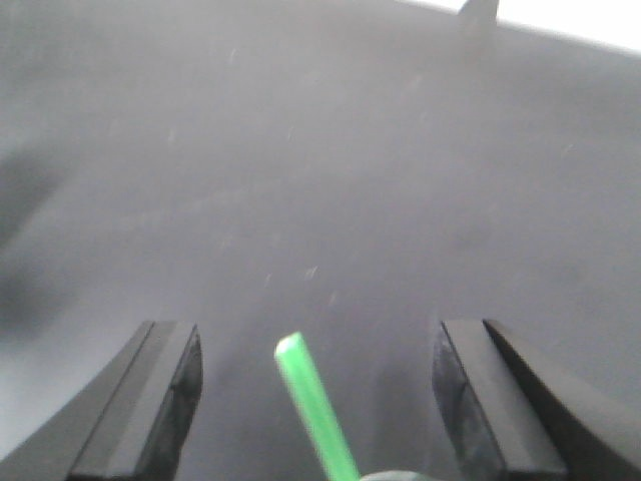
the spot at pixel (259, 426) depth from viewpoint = 20.2 centimeters
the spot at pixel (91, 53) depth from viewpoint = 36.7 centimeters
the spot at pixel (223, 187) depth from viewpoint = 28.0 centimeters
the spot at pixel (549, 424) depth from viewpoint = 7.8 centimeters
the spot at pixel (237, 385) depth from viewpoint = 21.3 centimeters
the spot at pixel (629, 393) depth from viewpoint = 20.5 centimeters
